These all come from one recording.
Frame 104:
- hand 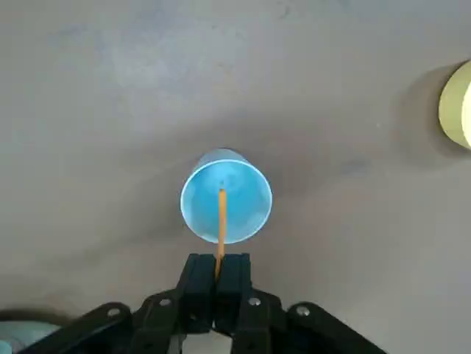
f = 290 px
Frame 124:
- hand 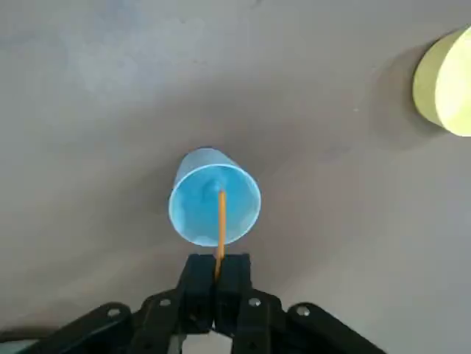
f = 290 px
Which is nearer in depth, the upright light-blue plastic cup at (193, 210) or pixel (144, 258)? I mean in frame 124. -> upright light-blue plastic cup at (193, 210)
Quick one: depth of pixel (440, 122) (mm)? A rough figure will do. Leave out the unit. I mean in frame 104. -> 325
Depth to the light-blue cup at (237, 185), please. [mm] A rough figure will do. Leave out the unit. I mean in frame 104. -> 308
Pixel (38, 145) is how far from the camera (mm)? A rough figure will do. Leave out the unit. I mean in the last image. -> 264
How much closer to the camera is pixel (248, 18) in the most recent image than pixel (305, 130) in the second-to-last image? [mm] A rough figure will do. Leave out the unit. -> 43
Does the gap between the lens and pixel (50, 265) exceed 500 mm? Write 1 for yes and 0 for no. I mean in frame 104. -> 0
